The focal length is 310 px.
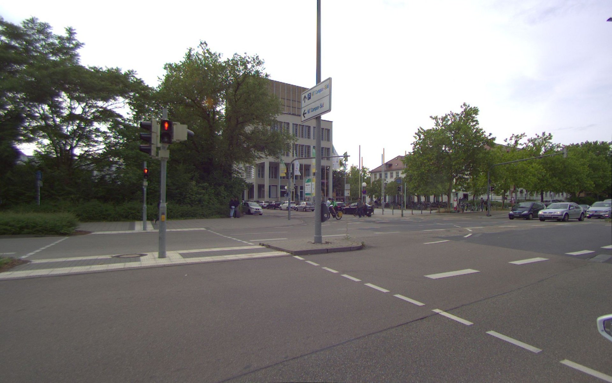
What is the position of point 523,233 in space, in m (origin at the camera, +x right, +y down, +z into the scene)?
(8.78, 1.55, 12.79)

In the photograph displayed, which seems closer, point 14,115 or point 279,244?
point 279,244

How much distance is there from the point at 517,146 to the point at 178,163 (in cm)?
4701

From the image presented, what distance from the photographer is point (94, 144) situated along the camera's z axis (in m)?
23.7

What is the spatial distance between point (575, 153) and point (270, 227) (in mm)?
68969

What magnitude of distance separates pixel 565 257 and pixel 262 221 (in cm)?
1621

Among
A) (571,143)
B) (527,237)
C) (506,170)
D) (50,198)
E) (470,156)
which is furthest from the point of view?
(571,143)

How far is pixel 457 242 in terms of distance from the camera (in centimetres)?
989

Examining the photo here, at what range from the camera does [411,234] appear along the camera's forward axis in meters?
11.8

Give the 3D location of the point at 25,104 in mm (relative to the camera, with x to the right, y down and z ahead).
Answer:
(-18153, -5478, 20133)

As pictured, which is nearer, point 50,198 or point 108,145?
point 50,198

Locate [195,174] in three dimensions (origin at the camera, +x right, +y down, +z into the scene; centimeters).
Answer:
(-1063, -174, 2955)

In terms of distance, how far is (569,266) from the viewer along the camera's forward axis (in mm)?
6707

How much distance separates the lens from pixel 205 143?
31.9 metres

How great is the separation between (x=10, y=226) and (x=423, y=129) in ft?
126

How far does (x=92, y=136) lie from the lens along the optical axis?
26.8 metres

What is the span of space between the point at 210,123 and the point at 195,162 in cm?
422

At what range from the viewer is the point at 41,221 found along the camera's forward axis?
13852 millimetres

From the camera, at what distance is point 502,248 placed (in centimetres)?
882

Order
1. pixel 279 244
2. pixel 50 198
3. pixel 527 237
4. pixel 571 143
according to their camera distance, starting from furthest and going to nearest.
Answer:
pixel 571 143
pixel 50 198
pixel 527 237
pixel 279 244

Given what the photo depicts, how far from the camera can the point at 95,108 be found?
83.0 ft

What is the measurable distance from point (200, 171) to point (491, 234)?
2520 cm

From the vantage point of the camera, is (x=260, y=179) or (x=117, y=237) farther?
(x=260, y=179)
